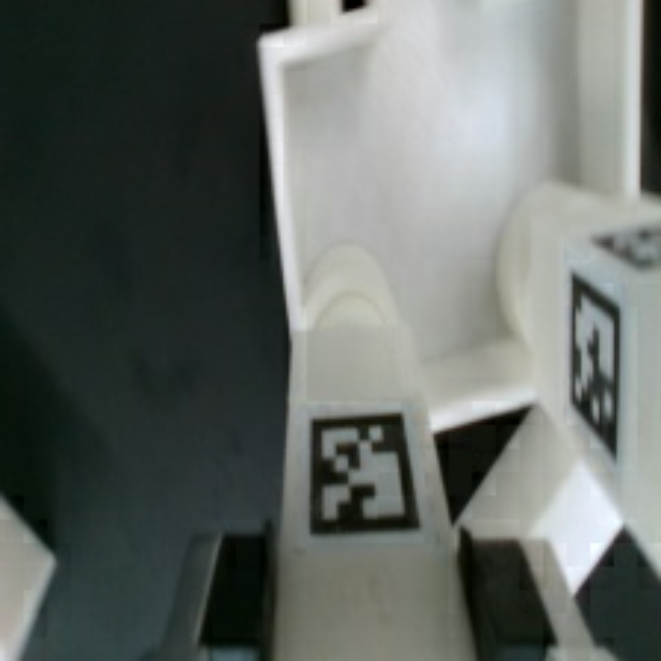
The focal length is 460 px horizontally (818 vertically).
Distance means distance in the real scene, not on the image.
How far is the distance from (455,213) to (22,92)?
0.145m

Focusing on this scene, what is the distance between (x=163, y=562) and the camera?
17.8 centimetres

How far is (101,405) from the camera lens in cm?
16.9

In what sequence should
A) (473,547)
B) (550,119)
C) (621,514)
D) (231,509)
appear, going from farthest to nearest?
(231,509), (550,119), (621,514), (473,547)

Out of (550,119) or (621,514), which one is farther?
(550,119)

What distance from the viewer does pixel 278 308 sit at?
6.51 inches

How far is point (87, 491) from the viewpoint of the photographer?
0.173 m

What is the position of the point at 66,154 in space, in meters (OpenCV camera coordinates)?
(-0.090, -0.032, 0.156)

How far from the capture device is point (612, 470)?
0.326 feet

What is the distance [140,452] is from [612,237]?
0.507ft

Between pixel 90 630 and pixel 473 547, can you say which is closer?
pixel 473 547

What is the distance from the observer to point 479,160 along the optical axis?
0.155 m

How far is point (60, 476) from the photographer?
17.2 centimetres

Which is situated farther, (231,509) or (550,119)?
(231,509)

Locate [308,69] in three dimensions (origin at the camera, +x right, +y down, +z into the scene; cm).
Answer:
(-0.9, -4.7, 15.1)

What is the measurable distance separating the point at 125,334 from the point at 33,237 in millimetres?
35

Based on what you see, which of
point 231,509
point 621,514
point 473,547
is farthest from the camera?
point 231,509

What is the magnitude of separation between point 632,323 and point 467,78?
0.078 meters

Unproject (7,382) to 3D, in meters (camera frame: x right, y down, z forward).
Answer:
(-0.117, 0.011, 0.167)

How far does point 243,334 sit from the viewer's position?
16.6 centimetres

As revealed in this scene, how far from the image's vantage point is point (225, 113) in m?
0.155

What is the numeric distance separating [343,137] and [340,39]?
0.031 meters

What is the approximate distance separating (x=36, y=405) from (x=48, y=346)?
1.4 cm
